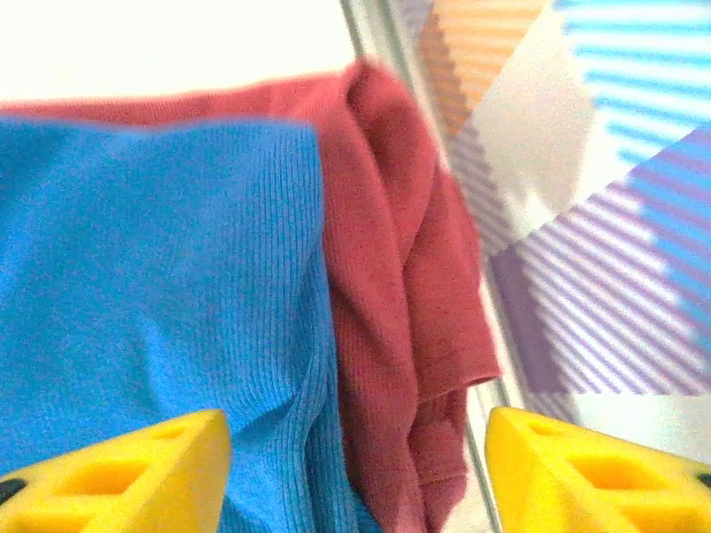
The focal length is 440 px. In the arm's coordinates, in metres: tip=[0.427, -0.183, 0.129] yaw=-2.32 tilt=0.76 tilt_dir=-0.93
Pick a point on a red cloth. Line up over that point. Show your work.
Red cloth: at (413, 339)
Going straight down, the gripper lands at: (339, 424)
Gap right in the image ≈ 0.029 m
Gap up in the image ≈ 0.027 m
Image right, in the arm's axes = (cos(yaw), sin(yaw)) = (cos(-2.32), sin(-2.32)) = (-0.681, -0.732)
Image up, in the arm's axes = (-sin(yaw), cos(yaw)) = (0.732, -0.681)
Move = gap right × image right + gap up × image up = 0.029 × (-0.681, -0.732) + 0.027 × (0.732, -0.681) = (0.000, -0.040) m
New position = tip + move = (0.427, -0.183) + (0.000, -0.040) = (0.427, -0.223) m
Distance to move = √(0.000² + (-0.040)²) = 0.040 m
Already lined up (within 0.02 m)? 0.040 ≥ 0.02, so no
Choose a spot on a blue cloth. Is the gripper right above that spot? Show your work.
Blue cloth: at (102, 215)
Going straight down, the gripper lands at: (339, 424)
Gap right in the image ≈ -0.077 m
Gap up in the image ≈ 0.065 m
Image right, in the arm's axes = (cos(yaw), sin(yaw)) = (cos(-2.32), sin(-2.32)) = (-0.681, -0.732)
Image up, in the arm's axes = (-sin(yaw), cos(yaw)) = (0.732, -0.681)
Move = gap right × image right + gap up × image up = -0.077 × (-0.681, -0.732) + 0.065 × (0.732, -0.681) = (0.100, 0.012) m
New position = tip + move = (0.427, -0.183) + (0.100, 0.012) = (0.527, -0.171) m
Distance to move = √(0.100² + 0.012²) = 0.101 m
Lined up (within 0.02 m)? 0.101 ≥ 0.02, so no
